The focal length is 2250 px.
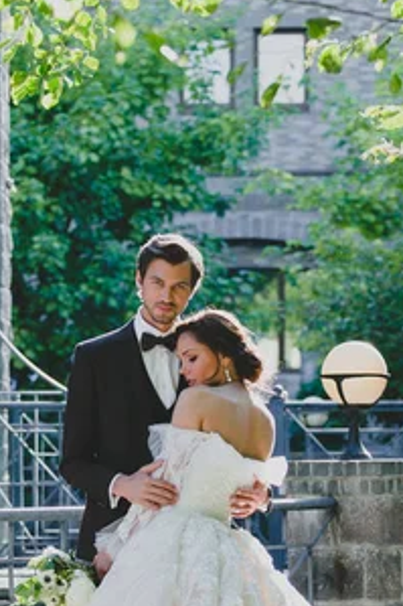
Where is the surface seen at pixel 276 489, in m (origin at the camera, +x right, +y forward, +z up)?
(0.37, 11.08, -0.92)

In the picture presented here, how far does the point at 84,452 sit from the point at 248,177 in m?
25.3

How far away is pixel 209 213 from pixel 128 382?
24.5 m

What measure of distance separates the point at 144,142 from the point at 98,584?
20.7 metres

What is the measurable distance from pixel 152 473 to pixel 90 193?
20516 mm

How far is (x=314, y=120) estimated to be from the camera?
34.7m

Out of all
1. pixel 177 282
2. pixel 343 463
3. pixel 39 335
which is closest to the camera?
pixel 177 282

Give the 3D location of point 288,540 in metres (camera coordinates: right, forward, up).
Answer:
(0.40, 10.38, -1.09)

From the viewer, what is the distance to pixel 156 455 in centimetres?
790

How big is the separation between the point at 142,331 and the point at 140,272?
0.22 m

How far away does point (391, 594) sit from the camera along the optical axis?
33.6 feet

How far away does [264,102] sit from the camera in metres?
6.98

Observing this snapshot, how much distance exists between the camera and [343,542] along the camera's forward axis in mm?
10274

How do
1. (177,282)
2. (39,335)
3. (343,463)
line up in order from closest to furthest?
(177,282), (343,463), (39,335)

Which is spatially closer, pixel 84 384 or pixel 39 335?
pixel 84 384

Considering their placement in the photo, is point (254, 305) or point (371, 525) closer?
point (371, 525)

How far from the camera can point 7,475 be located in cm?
2019

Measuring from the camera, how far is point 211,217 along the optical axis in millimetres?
33007

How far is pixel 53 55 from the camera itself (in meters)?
8.58

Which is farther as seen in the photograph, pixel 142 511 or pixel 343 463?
pixel 343 463

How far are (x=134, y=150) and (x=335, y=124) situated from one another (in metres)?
4.22

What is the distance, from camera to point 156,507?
309 inches

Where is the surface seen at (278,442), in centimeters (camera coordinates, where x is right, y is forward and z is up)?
(63, 1832, -114)
